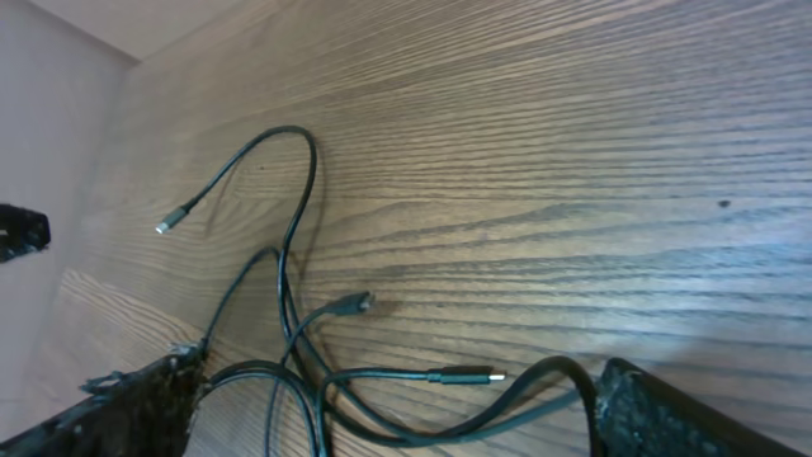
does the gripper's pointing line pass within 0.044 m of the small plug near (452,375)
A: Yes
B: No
B
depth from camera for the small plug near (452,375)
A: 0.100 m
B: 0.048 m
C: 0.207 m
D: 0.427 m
C
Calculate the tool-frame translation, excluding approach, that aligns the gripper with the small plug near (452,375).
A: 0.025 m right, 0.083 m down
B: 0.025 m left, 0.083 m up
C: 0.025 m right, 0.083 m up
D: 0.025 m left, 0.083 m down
A
